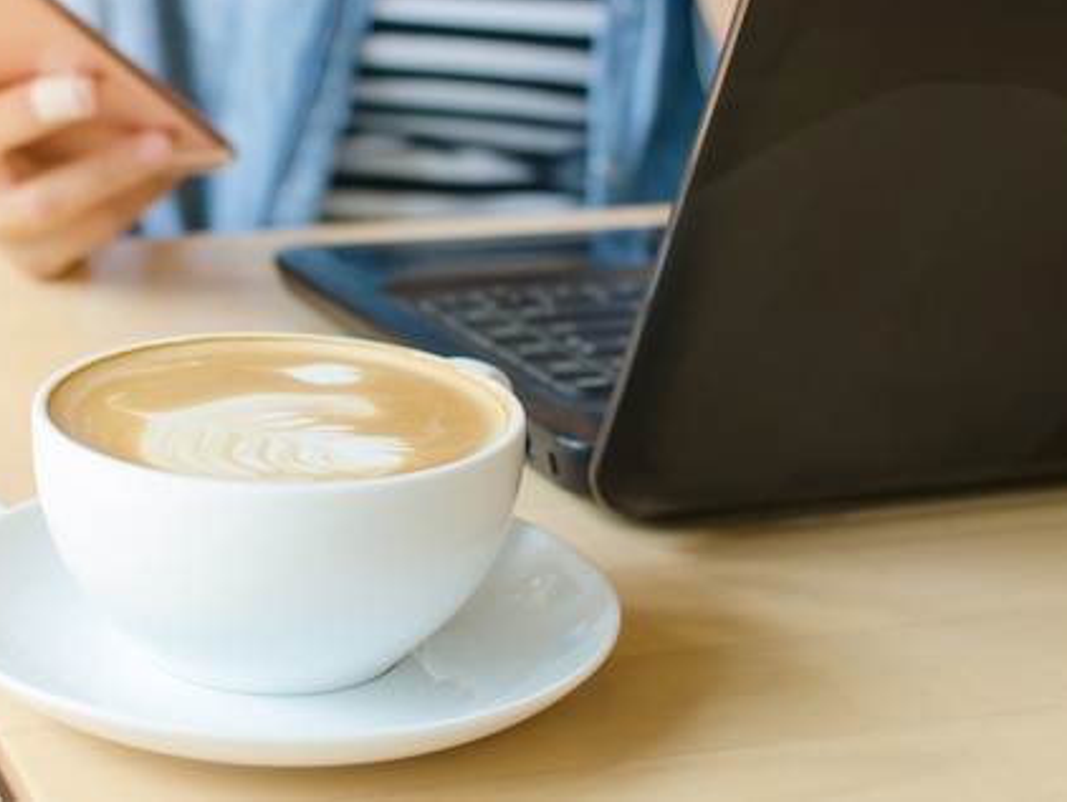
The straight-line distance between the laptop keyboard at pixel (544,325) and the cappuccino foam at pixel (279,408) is 10.0 inches.
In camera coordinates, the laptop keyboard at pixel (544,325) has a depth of 33.8 inches.
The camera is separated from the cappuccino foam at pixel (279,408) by 24.5 inches.
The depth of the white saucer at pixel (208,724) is 23.1 inches.
